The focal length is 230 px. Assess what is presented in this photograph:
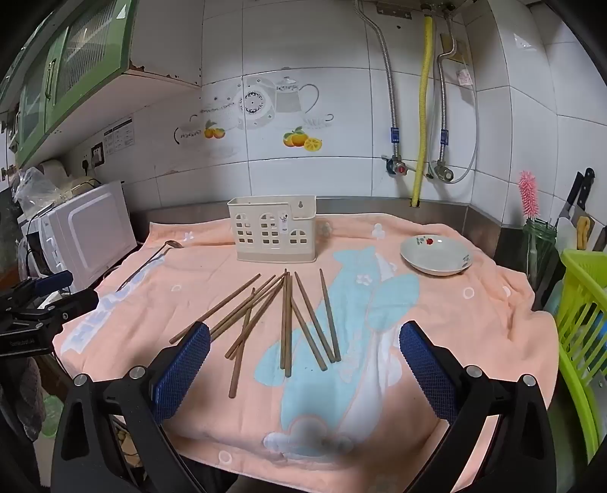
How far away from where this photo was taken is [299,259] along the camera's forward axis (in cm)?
53.4

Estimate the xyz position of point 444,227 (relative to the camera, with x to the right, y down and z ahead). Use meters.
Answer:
(0.385, -0.083, 0.550)

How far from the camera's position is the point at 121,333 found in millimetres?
325

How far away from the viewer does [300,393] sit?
0.253m

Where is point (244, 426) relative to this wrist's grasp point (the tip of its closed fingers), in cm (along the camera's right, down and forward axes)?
(-6.8, 15.7, 8.2)

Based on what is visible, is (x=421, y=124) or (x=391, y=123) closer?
(x=421, y=124)

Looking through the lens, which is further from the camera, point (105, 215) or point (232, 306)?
point (105, 215)

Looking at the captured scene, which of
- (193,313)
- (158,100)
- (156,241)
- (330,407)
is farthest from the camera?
(156,241)

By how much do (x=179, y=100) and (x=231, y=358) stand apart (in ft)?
2.243

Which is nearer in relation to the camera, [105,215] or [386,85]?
[386,85]

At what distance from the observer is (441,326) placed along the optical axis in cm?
31.8

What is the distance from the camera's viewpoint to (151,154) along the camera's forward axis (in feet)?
1.897

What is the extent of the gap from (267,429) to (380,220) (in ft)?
1.777

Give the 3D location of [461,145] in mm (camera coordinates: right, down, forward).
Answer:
(443, -313, 484)

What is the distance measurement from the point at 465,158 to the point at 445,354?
67.0cm

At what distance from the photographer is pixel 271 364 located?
0.296 metres

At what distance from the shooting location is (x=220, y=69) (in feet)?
1.482

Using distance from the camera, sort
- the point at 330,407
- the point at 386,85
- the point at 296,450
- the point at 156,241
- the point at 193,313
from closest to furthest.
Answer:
the point at 296,450 < the point at 330,407 < the point at 193,313 < the point at 386,85 < the point at 156,241

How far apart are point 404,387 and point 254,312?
10.62 inches

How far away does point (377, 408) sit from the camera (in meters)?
0.222

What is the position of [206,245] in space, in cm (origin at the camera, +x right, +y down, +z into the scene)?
(-27.8, -3.6, 63.5)

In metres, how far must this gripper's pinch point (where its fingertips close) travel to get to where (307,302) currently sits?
0.283

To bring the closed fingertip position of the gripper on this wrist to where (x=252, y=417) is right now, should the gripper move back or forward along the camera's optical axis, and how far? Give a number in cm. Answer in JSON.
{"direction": "forward", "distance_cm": 9.3}

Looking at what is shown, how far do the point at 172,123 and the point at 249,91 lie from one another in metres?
0.255

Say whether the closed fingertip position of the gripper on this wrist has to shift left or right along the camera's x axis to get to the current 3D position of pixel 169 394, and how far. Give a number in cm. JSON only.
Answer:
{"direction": "left", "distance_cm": 4.8}

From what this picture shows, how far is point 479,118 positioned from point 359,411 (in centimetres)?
72.8

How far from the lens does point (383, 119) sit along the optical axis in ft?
1.625
